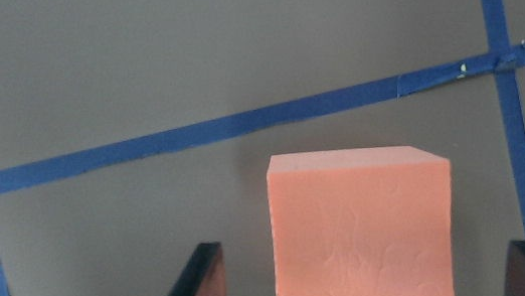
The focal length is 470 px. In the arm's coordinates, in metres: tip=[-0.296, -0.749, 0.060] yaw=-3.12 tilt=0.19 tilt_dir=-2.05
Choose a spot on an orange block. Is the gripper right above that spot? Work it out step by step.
Orange block: pixel (360, 216)
Spot straight below the gripper: (364, 254)
Gap right in the picture ≈ -0.001 m
Gap up in the picture ≈ 0.014 m
Picture right, in the arm's axes = (cos(yaw), sin(yaw)) = (cos(-3.12), sin(-3.12)) = (-1.000, -0.022)
Picture up, in the arm's axes = (-sin(yaw), cos(yaw)) = (0.022, -1.000)
Move = gap right · picture right + gap up · picture up = -0.001 · (-1.000, -0.022) + 0.014 · (0.022, -1.000) = (0.001, -0.014) m
New position = tip + move = (-0.296, -0.749) + (0.001, -0.014) = (-0.295, -0.763) m
Length of the move = √(0.001² + (-0.014)²) = 0.014 m
Lined up (within 0.02 m)? 0.014 < 0.02, so yes
